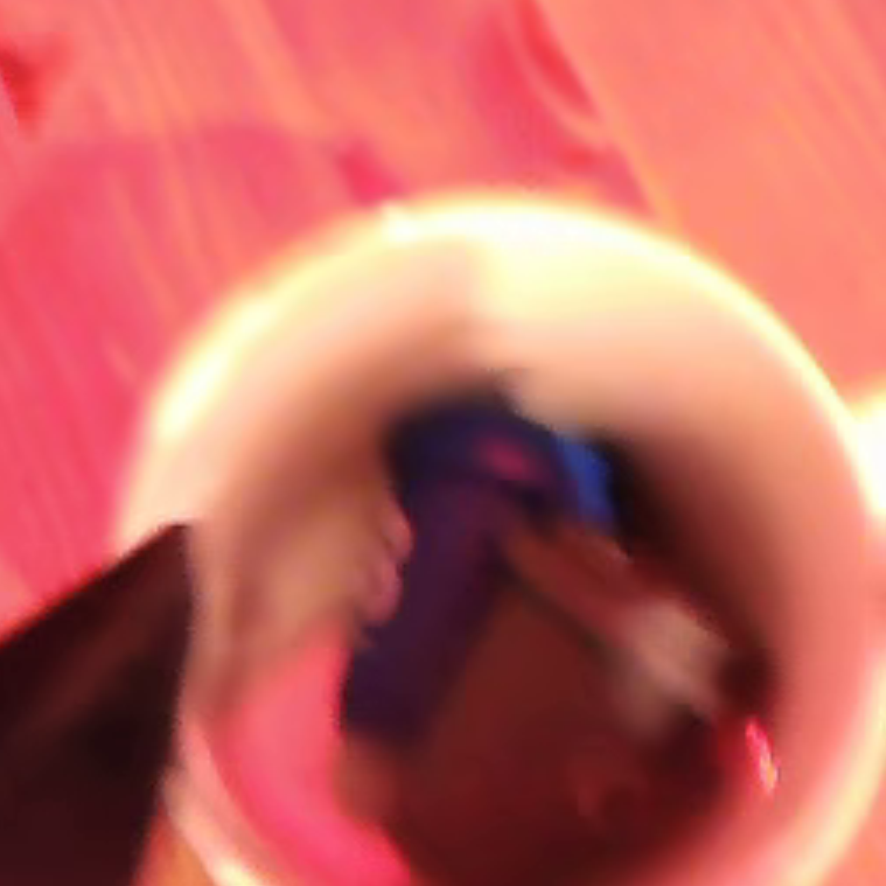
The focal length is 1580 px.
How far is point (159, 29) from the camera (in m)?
0.277
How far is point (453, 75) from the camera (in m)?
0.279
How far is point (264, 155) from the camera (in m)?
0.269
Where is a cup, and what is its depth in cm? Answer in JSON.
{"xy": [618, 337], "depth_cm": 19.1}
